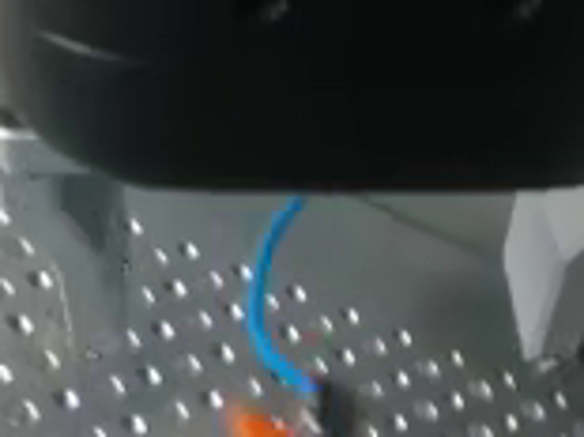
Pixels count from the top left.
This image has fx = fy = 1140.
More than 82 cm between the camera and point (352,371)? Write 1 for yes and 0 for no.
0
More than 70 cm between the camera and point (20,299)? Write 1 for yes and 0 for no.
0
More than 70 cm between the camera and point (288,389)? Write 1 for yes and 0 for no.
0
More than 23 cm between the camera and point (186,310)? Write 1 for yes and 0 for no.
1
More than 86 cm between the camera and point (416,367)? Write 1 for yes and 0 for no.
0
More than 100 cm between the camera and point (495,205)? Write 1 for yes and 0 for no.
0
